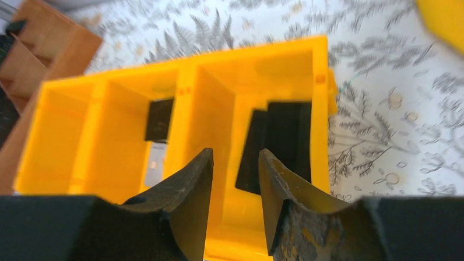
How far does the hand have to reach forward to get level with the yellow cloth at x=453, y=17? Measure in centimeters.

11 cm.

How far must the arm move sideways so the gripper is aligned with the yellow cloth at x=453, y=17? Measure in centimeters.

Right: 17 cm.

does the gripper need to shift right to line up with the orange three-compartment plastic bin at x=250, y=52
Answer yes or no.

Yes.

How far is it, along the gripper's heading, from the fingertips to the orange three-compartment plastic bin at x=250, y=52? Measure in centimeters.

9 cm.

